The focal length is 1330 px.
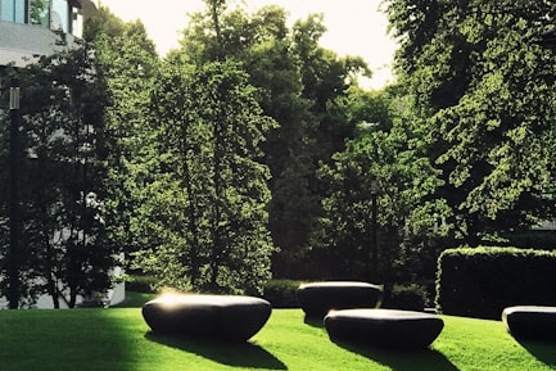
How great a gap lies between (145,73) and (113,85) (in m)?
24.0

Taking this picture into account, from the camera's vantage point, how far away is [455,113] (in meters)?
40.3

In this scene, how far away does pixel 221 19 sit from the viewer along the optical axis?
71.2 meters

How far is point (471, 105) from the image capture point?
38.9 meters

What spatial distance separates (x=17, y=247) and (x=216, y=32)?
125 feet

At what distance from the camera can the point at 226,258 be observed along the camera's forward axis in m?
40.1

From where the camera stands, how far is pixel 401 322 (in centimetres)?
2079

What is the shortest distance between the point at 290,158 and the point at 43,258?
3375 centimetres

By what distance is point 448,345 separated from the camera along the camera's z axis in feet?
70.9

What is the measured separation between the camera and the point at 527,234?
61107mm

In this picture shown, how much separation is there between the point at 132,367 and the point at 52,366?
922mm

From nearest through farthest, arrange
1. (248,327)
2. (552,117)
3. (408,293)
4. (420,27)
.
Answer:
(248,327) < (420,27) < (552,117) < (408,293)

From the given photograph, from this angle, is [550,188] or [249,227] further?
[550,188]

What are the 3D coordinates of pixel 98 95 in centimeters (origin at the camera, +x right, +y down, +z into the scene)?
(-485, -242, 3627)

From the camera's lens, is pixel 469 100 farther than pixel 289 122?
No

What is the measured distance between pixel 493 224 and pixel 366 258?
7.00 m

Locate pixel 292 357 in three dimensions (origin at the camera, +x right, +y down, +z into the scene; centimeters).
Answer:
(20, 245, 1897)

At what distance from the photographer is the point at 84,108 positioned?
36.0 m

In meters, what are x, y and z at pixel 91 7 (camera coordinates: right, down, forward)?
(-7.48, -7.18, 54.13)

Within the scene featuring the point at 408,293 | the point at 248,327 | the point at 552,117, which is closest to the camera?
the point at 248,327

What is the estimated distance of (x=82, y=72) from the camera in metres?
36.4

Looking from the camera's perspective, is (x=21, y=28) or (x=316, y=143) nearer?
(x=21, y=28)

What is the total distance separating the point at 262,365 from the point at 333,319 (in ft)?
11.2
